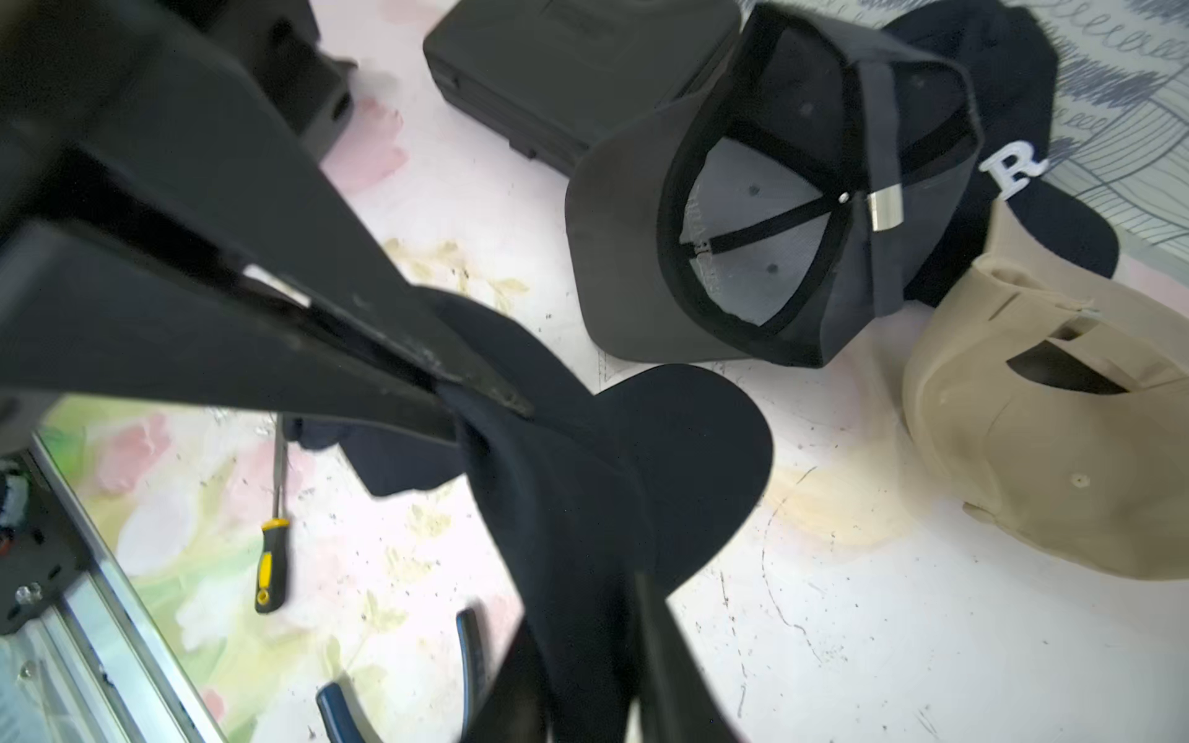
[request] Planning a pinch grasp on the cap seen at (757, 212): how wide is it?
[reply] 18.0cm
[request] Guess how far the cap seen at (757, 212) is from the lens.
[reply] 36.0cm
